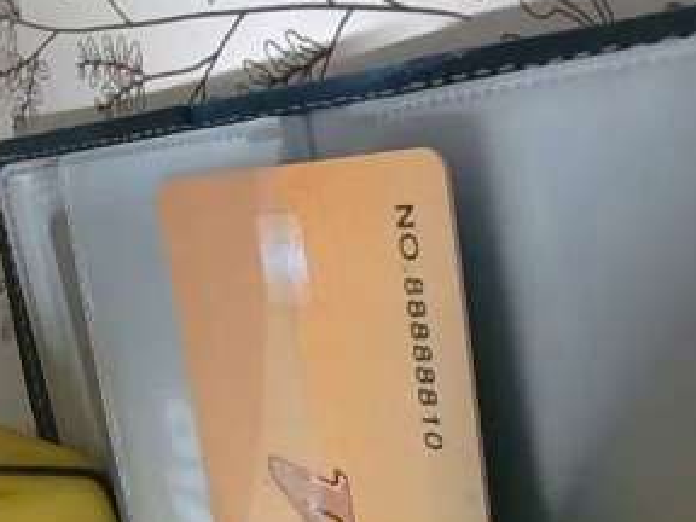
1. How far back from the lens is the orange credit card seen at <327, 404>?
105 millimeters.
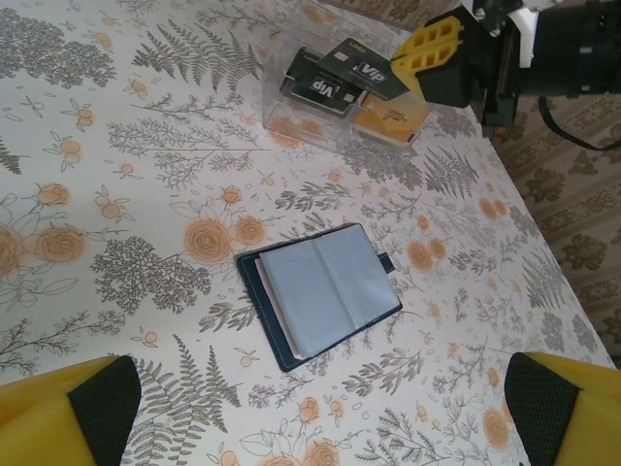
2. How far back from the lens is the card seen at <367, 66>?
347 millimeters.
